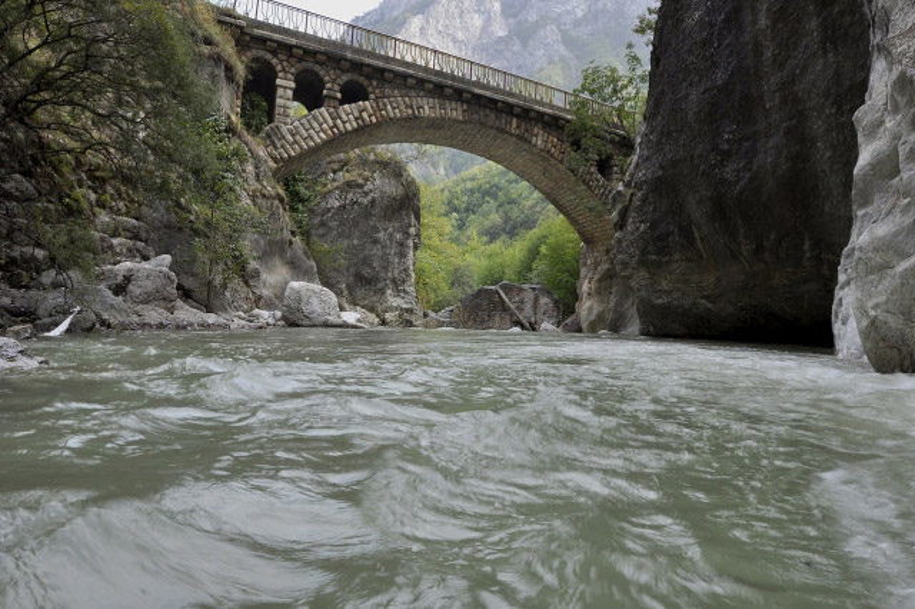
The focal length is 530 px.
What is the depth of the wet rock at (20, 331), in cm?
472.7
